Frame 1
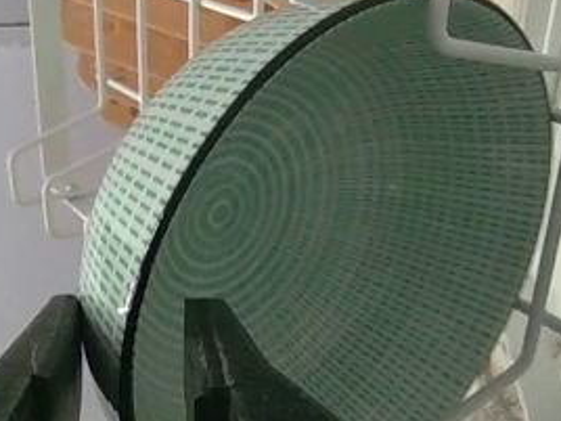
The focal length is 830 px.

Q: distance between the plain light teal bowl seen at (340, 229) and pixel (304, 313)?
Roughly 20 millimetres in a straight line.
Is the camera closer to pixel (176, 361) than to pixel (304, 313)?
yes
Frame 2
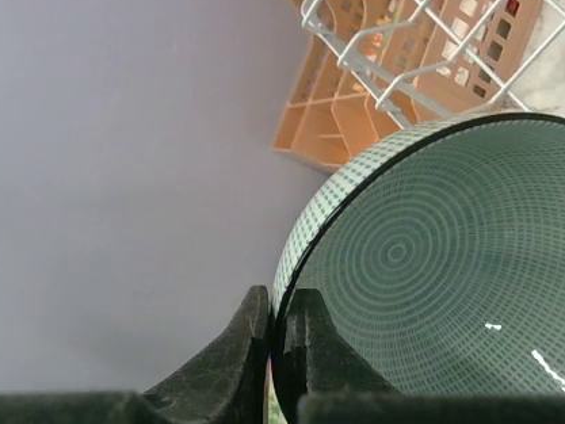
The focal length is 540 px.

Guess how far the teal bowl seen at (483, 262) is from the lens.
Estimated at 174 millimetres.
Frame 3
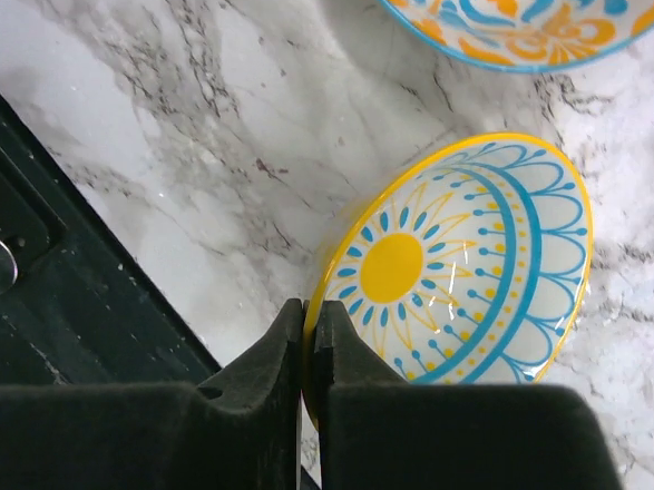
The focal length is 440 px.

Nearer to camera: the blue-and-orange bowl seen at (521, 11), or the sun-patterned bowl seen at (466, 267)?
Should be the blue-and-orange bowl.
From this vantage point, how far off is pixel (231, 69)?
Estimated at 179 millimetres.
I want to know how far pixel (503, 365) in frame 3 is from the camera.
185 millimetres from the camera.
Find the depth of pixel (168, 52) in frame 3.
I'd estimate 177 millimetres.
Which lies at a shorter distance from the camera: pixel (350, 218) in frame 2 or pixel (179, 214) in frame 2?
Pretty sure it's pixel (350, 218) in frame 2.
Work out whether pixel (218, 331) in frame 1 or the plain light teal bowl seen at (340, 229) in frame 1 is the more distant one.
Looks like the plain light teal bowl seen at (340, 229) in frame 1.
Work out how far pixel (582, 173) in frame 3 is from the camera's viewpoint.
I'd say 195 millimetres.
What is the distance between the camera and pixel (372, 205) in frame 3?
Looks like 121 millimetres.
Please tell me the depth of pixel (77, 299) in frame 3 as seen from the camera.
I'd say 206 millimetres.
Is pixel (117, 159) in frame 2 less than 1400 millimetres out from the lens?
yes
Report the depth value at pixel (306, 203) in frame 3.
196 millimetres, roughly.
